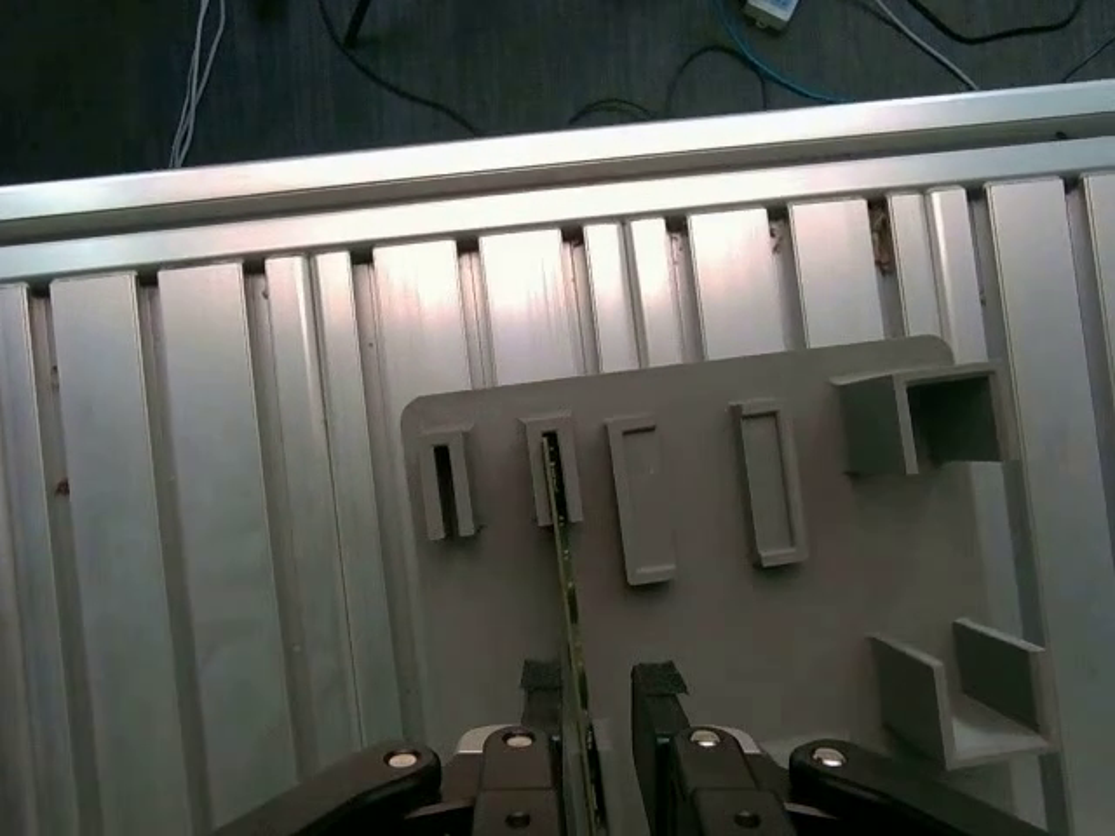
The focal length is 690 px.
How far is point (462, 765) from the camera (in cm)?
10.9
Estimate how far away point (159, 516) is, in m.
0.25
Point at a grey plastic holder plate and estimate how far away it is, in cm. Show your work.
Location: (709, 469)
Opposite edges: (422, 627), (979, 559)
Apparent span = sqrt((979 - 422)**2 + (627 - 559)**2) = 561 px
Actual span ~ 20.8 cm
Depth = focal length * actual span / apparent span = 690 * 20.8 / 561 = 25.6 cm
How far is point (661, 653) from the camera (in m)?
0.25
